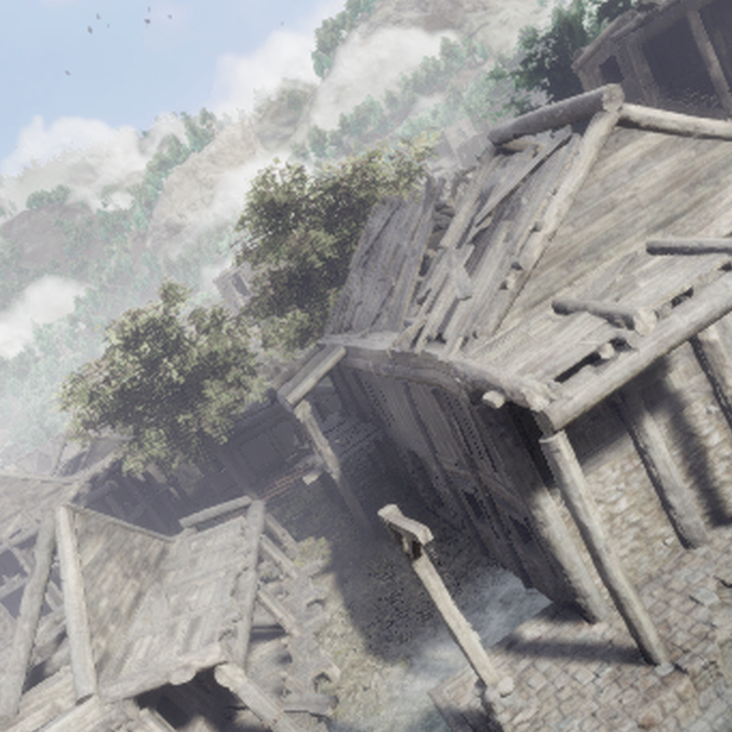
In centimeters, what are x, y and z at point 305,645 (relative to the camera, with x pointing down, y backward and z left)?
(720, -1680, 154)

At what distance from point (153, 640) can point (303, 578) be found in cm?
748

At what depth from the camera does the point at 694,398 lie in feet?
44.9

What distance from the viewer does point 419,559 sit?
34.6 ft

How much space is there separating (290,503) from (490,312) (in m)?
19.5

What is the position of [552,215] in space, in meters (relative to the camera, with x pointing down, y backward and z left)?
(-2.62, -12.87, -3.41)

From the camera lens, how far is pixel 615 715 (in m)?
10.4

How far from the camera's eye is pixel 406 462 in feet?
70.7

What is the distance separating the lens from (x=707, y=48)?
26690mm

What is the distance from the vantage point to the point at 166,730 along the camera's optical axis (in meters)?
12.8

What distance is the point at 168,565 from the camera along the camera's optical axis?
1892cm

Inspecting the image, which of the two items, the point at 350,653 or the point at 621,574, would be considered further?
the point at 350,653

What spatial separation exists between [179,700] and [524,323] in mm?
10950

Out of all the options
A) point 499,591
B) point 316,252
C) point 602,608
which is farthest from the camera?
point 316,252

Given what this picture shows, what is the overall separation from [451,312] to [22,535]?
34.0 m

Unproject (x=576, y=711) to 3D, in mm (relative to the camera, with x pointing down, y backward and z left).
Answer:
(5953, -10931, -3620)

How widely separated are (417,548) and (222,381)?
72.6 feet

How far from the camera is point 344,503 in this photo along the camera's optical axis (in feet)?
80.0

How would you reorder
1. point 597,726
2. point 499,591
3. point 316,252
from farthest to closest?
point 316,252
point 499,591
point 597,726

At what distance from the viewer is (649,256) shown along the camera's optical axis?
43.9 feet

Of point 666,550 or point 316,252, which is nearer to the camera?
point 666,550

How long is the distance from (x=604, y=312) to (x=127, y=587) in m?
12.8
